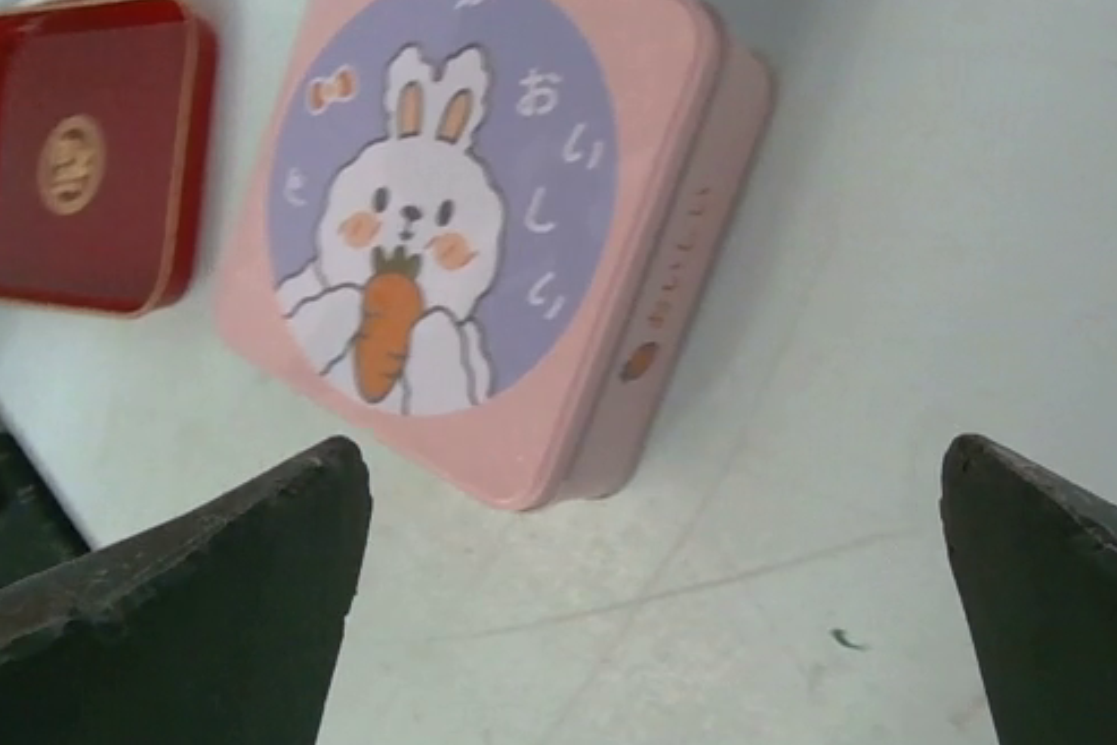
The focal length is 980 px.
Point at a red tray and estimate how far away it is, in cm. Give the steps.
Pixel: (75, 82)
Endpoints: (50, 303), (87, 2)
Apparent size = sqrt((87 - 50)^2 + (303 - 2)^2) = 303 px
Real size ≈ 17.1 cm
Distance from the camera = focal length * real size / apparent size = 980 * 17.1 / 303 = 55.3 cm
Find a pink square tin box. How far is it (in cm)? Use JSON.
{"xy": [529, 100], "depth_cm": 32.7}
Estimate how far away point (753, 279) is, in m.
0.356
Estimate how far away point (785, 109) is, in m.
0.355
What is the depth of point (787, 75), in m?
0.355
